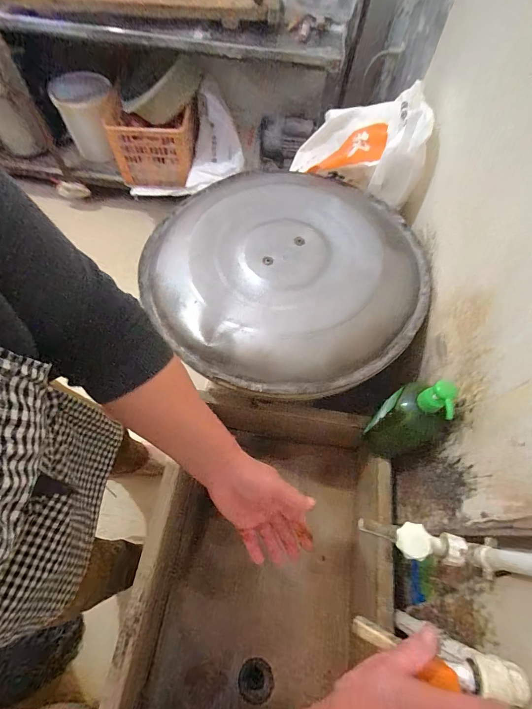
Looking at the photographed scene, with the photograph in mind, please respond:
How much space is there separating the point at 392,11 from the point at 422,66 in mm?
1281

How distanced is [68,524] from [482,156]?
1.069 metres

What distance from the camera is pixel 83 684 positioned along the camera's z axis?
0.873 m

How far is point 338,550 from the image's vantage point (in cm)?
79.6

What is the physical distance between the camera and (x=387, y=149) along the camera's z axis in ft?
2.618

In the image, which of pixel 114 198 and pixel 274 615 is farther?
pixel 114 198

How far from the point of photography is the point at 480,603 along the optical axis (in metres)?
0.429

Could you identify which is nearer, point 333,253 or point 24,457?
point 24,457

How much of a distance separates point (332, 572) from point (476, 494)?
47.6 cm

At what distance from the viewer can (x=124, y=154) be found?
1.611 meters

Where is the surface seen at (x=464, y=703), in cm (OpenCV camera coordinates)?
(15.8, 27.8, 26.6)

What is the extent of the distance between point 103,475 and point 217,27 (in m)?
1.498

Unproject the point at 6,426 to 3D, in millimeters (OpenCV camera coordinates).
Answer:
(-175, 49, 225)

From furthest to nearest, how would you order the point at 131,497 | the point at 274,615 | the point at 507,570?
1. the point at 131,497
2. the point at 274,615
3. the point at 507,570

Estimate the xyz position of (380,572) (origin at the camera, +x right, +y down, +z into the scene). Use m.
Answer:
(0.212, 0.404, 0.620)

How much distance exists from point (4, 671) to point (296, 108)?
2.189m

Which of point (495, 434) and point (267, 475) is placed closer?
point (267, 475)

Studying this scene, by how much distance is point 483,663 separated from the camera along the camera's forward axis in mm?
333

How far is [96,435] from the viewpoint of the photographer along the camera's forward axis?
653mm

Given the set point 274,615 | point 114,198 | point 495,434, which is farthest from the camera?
point 114,198

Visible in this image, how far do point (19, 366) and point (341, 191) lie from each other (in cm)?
85.0

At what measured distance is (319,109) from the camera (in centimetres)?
145.9

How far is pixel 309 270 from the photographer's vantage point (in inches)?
29.19
